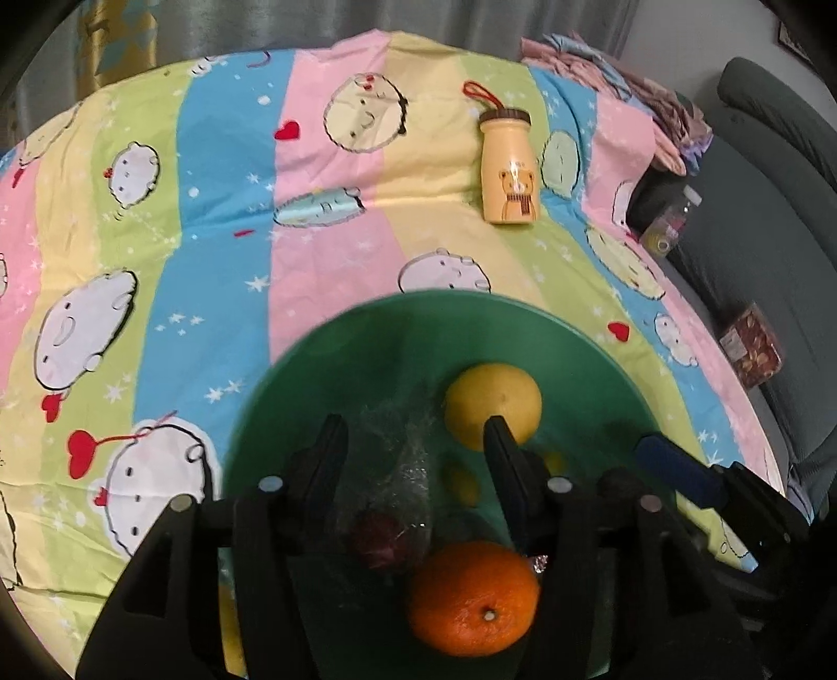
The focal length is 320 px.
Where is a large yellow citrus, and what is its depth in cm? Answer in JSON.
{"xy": [492, 406], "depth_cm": 16.2}
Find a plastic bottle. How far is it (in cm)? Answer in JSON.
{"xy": [670, 225], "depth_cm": 42.6}
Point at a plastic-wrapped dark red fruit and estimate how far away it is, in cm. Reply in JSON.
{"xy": [382, 539], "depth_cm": 13.2}
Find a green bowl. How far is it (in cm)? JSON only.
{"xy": [325, 377], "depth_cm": 14.8}
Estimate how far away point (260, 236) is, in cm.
28.6
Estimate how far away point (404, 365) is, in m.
0.18
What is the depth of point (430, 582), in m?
0.11
